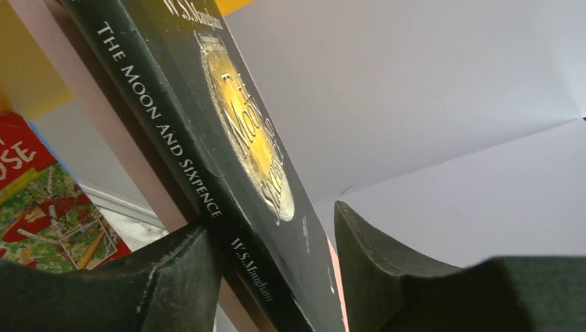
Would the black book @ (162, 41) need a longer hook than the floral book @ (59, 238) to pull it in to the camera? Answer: no
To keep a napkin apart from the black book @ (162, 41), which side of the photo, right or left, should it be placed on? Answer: right
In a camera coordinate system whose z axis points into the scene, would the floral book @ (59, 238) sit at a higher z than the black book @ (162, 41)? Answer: yes
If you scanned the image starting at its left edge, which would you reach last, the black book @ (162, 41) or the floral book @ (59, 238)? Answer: the black book
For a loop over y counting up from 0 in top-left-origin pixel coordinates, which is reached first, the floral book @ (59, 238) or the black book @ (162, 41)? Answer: the black book
